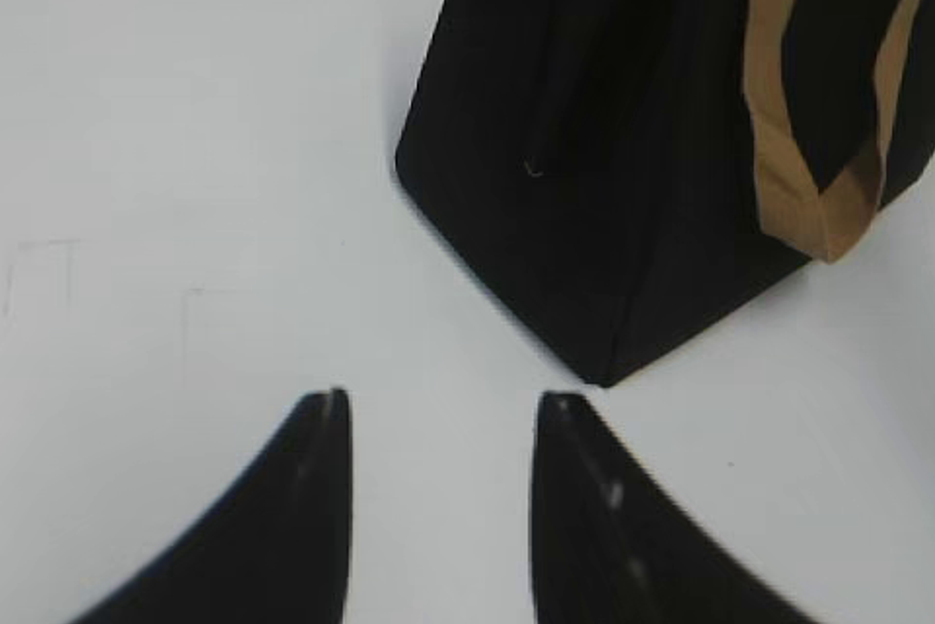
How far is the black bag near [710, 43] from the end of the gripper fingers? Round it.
My estimate: 9 in.
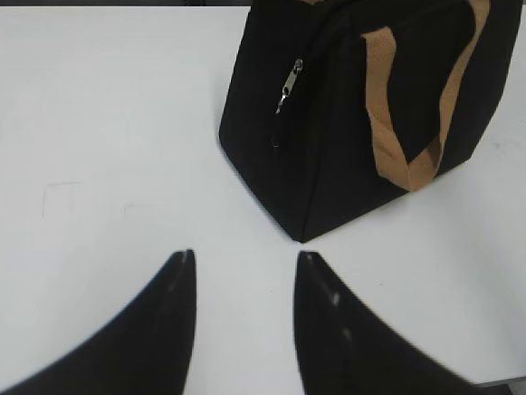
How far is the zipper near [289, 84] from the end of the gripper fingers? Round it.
My estimate: 9 in.
